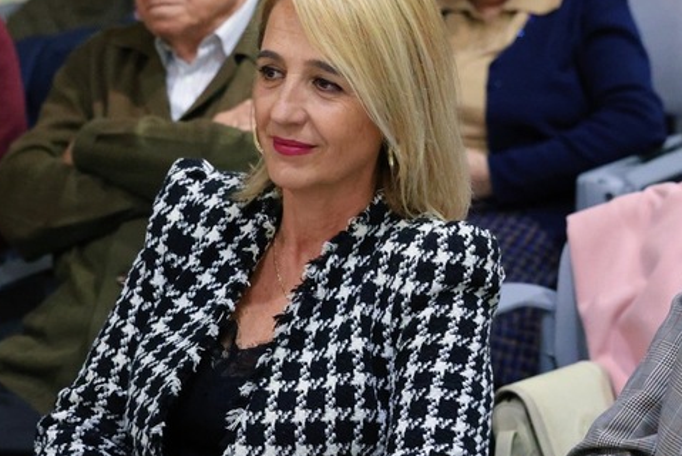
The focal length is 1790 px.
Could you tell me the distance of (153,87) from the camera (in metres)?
3.11

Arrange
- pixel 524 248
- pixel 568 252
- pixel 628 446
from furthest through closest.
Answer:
pixel 524 248 → pixel 568 252 → pixel 628 446

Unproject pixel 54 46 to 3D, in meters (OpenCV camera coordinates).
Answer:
(-0.59, -0.38, 3.78)

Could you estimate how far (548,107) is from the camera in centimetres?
335

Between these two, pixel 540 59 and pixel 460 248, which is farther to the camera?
pixel 540 59

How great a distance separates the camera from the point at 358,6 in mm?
2046

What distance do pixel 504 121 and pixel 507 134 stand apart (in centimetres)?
3

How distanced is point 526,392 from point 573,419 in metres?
0.08

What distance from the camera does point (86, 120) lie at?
10.3ft

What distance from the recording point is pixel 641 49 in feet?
11.1

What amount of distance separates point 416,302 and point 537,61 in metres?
1.46

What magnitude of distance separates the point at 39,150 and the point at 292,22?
111cm

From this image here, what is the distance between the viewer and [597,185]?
316cm

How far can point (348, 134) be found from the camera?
2064 millimetres

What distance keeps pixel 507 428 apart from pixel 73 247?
97cm

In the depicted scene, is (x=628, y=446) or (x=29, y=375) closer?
(x=628, y=446)

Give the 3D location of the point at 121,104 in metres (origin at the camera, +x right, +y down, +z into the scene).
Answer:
(-0.37, -0.21, 3.10)

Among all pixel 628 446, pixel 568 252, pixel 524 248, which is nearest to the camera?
pixel 628 446

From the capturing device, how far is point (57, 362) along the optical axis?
9.45 ft

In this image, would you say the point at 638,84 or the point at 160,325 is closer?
the point at 160,325

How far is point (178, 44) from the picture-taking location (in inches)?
122

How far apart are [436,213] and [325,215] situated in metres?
0.14

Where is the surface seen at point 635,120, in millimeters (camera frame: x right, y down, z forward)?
(547, -200, 3294)
